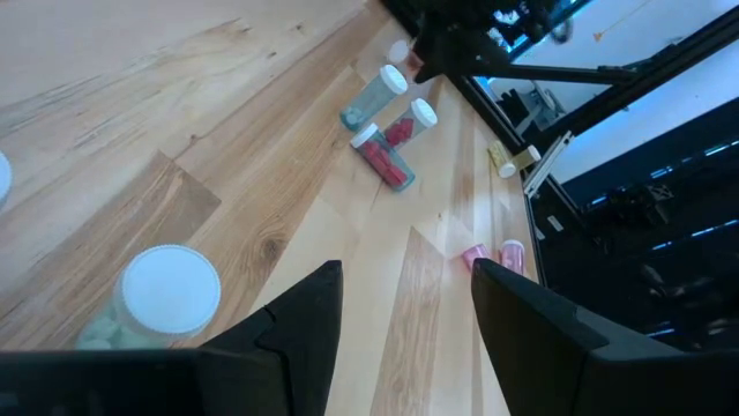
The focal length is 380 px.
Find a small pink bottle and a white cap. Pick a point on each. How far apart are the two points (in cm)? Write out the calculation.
Small pink bottle: at (512, 252), depth: about 43.1 cm
White cap: at (394, 79), depth: about 30.6 cm
Gap in the image plane: about 21.2 cm
Depth gap = 43.1 - 30.6 = 12.5 cm
Total distance = sqrt(gap in the image plane^2 + depth gap^2) = sqrt(21.2^2 + 12.5^2) = 24.6 cm
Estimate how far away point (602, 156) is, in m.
0.843
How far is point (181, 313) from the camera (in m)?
0.102
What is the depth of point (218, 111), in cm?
23.6
